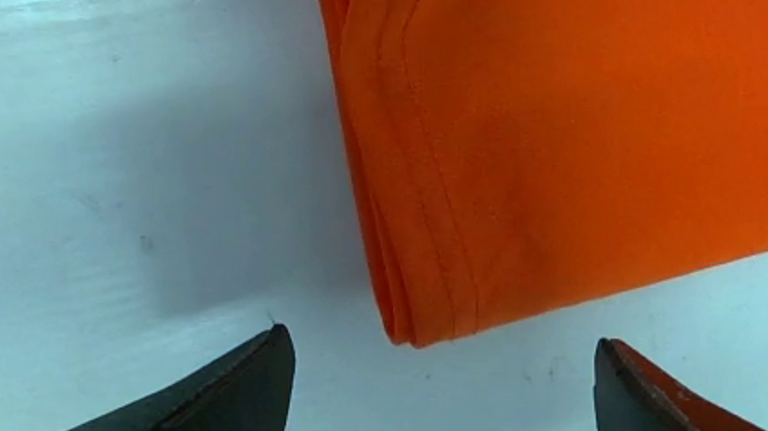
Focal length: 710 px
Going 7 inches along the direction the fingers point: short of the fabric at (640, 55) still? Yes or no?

No.

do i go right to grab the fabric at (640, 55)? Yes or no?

Yes.

